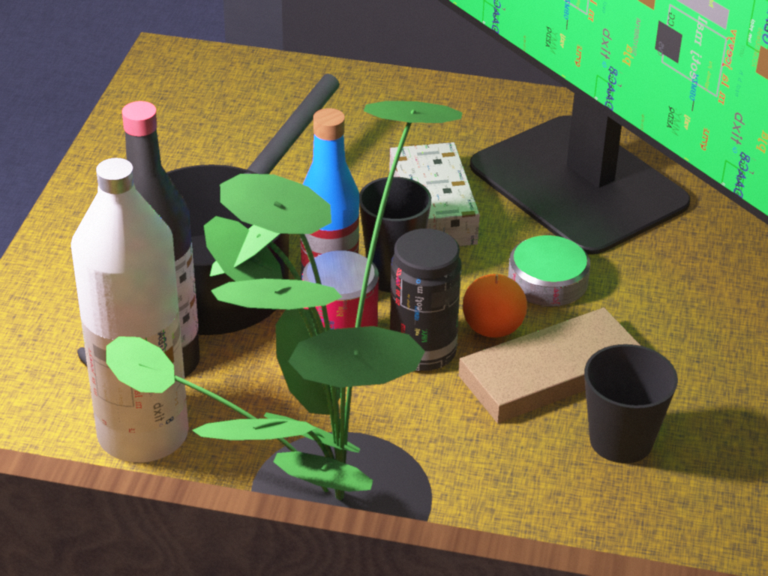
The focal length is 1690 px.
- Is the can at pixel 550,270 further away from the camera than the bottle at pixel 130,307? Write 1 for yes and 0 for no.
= 1
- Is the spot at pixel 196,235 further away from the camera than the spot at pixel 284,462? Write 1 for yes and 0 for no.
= 1
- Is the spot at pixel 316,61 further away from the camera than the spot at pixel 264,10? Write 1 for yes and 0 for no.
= 0
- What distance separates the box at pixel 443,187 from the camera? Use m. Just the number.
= 1.86
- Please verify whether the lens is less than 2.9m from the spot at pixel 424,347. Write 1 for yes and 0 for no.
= 1
